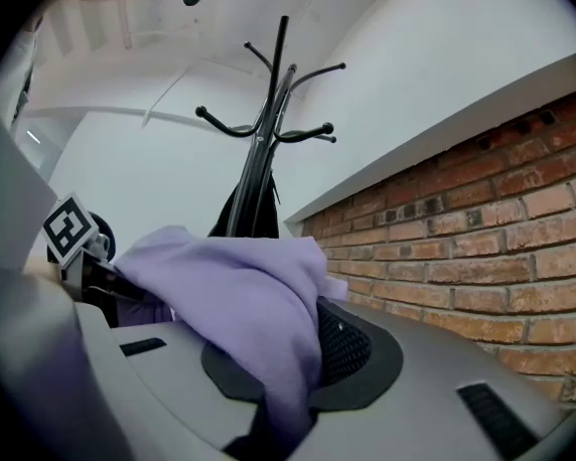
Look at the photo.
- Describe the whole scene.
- A purple cloth lies bunched up in the middle, over a grey and black surface close to the camera. Behind it stands a black coat stand, with a white wall and ceiling around it. An exposed brick wall runs along the right side.
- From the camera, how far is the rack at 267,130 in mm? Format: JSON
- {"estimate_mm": 256}
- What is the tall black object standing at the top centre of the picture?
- It is a coat stand with several curved hooks.
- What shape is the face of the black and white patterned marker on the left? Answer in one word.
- Square
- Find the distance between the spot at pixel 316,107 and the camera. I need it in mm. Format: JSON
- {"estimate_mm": 939}
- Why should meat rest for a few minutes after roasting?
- Resting helps the meat hold on to its juices, so less runs out when it is cut.
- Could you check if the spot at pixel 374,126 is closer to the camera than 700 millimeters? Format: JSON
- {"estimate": true}
